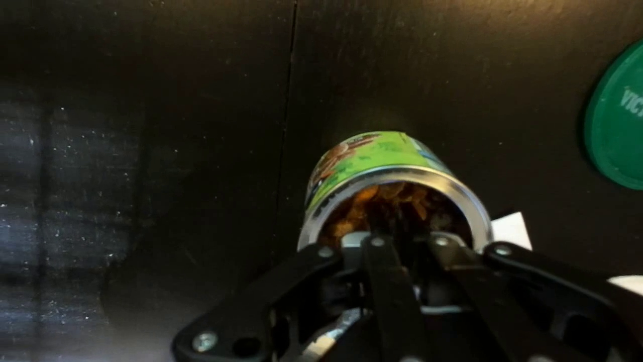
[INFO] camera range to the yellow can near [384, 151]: 0.168 metres
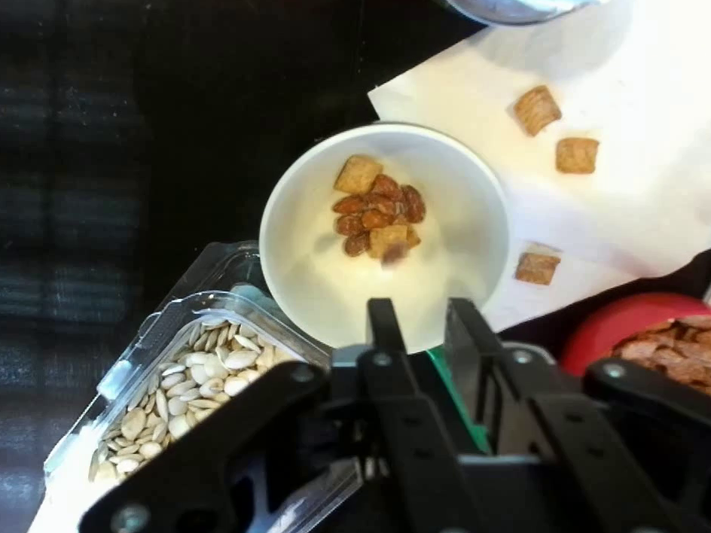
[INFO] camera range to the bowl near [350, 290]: 0.304 metres
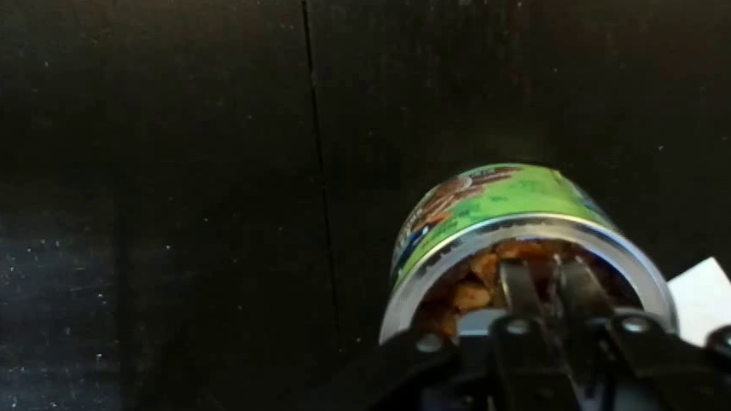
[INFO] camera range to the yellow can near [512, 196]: 0.184 metres
